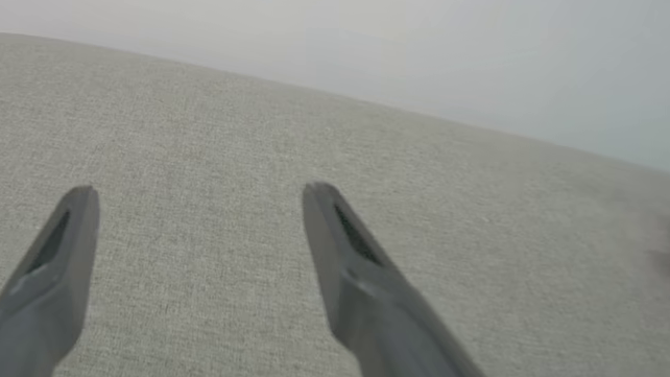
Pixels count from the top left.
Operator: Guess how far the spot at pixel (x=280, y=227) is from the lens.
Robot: Roughly 29.9 centimetres from the viewpoint.
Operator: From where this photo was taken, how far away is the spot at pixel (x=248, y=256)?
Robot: It's 27.4 centimetres away.
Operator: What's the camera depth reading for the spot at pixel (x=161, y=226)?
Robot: Estimated at 27.1 centimetres.
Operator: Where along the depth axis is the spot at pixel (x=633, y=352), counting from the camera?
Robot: About 31.4 centimetres from the camera.
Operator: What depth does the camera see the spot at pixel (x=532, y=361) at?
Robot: Around 28.5 centimetres.
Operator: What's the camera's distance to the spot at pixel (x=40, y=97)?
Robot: Estimated at 33.4 centimetres.
